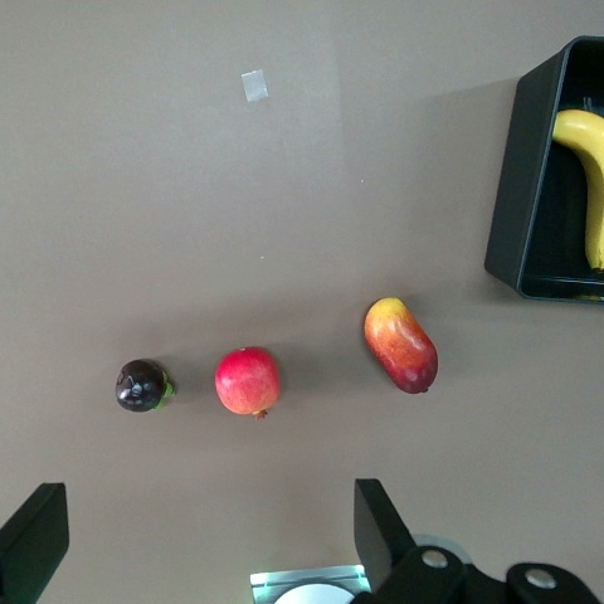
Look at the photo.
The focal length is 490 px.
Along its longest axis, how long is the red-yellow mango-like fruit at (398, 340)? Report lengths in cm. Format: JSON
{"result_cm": 11.3}
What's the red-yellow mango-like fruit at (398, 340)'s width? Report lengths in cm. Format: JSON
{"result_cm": 6.0}
